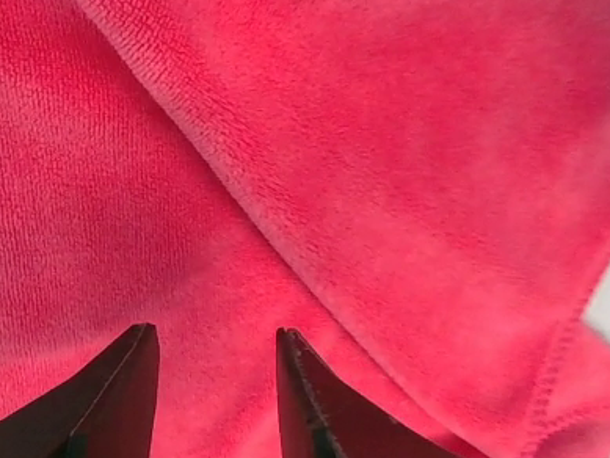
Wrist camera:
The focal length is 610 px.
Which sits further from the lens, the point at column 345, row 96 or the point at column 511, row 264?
Farther: the point at column 511, row 264

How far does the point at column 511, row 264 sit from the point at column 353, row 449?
The distance is about 15.4cm.

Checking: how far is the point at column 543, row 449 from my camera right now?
About 27.1cm.

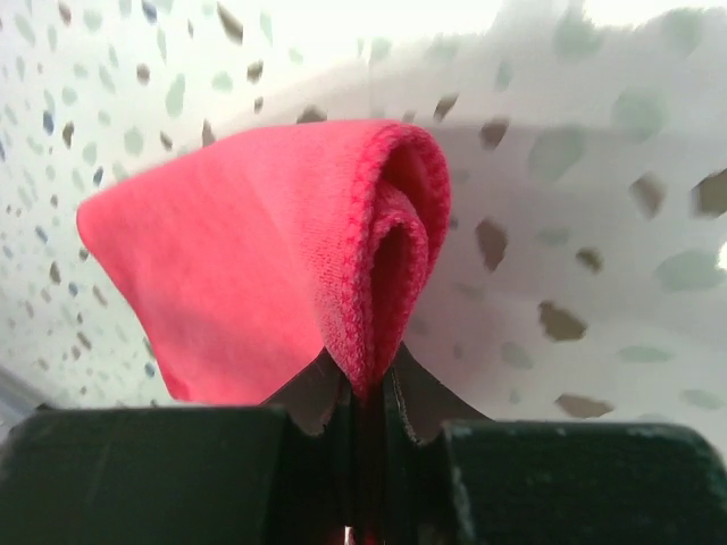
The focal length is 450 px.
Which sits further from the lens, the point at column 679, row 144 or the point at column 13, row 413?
Farther: the point at column 13, row 413

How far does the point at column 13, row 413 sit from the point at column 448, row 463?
The distance is about 78.2cm.

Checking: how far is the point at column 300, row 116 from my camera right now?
About 19.6cm.

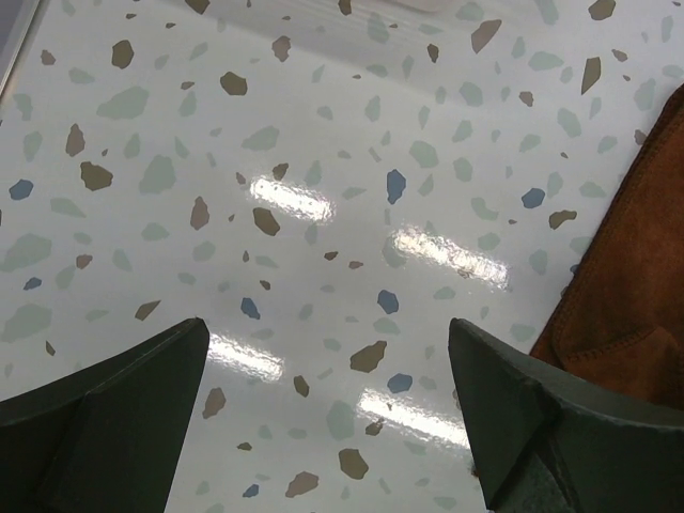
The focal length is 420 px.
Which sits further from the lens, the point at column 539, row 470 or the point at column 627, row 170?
Farther: the point at column 627, row 170

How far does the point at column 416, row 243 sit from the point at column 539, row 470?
The distance is about 19.0cm.

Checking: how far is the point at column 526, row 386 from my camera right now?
About 8.7cm.

